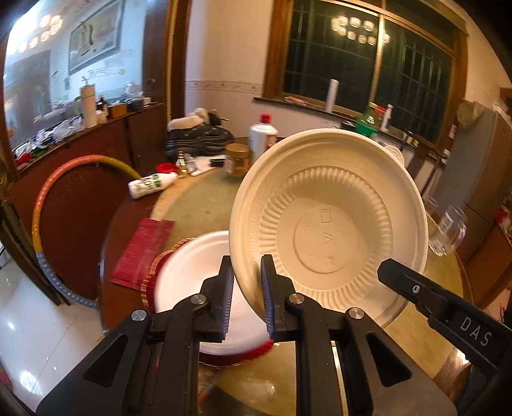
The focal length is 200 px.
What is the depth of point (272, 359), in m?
0.234
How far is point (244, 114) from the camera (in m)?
1.680
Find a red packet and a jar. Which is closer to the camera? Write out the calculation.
Red packet: pixel (144, 246), depth ≈ 36.0 cm
Jar: pixel (237, 153), depth ≈ 53.4 cm
Depths: 36.0 < 53.4
Closer: red packet
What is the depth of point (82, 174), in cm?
79.1
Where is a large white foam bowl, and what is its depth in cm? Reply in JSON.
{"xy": [328, 203], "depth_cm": 15.4}
